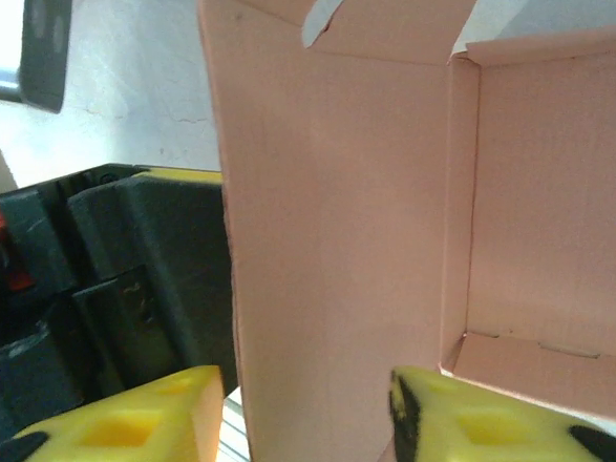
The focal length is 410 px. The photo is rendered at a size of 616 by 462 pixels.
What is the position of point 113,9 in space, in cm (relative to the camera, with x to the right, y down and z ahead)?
(-14.5, -16.5, 30.2)

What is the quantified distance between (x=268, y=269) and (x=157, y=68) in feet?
0.872

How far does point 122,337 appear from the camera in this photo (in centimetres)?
9.5

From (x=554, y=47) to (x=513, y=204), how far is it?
0.235 ft

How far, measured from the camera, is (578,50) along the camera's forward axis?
0.583ft

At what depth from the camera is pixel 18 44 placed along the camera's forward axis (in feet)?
0.314

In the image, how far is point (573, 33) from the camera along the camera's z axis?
0.579 feet

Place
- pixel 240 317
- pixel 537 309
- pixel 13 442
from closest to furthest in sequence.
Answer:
pixel 13 442
pixel 240 317
pixel 537 309

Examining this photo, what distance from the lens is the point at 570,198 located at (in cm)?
19.5

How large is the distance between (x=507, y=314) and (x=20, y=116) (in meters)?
0.465

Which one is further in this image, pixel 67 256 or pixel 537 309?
pixel 537 309

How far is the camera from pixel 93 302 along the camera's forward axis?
91 mm

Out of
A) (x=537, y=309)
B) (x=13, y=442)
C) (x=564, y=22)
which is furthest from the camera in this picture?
(x=537, y=309)

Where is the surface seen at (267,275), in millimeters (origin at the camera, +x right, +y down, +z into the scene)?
(-9, 9, 86)

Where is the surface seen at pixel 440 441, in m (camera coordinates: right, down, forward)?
(0.021, 0.034, 0.066)

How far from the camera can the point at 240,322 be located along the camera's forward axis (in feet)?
0.267

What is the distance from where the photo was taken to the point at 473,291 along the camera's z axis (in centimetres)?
23.0

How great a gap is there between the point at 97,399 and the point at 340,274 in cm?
6.6

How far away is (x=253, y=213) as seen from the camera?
81 mm

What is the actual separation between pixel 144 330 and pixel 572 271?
199 millimetres

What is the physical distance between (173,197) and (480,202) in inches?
6.74

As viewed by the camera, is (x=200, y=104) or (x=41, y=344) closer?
(x=41, y=344)

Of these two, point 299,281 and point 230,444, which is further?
point 230,444
